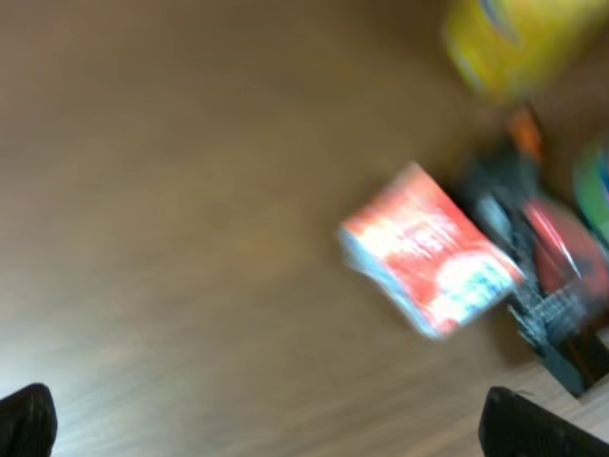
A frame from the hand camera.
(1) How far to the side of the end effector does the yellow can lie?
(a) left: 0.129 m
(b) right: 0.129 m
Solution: b
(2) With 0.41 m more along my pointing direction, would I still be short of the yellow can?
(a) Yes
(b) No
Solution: b
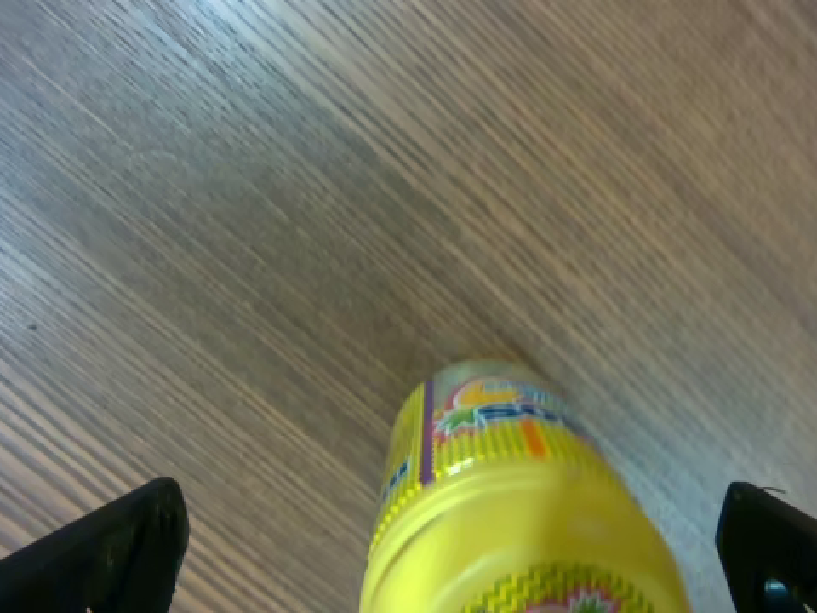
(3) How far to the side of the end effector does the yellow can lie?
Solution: Right: 0.010 m
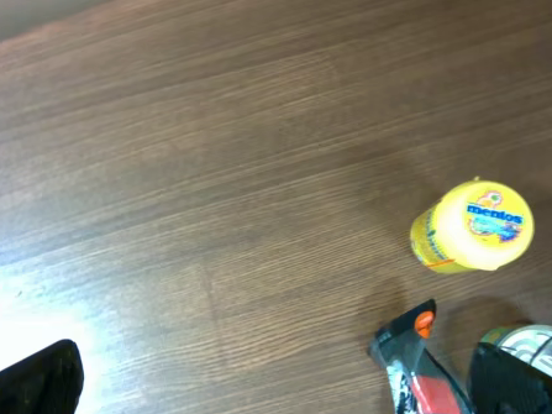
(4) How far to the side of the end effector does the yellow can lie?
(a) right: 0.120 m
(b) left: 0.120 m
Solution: a
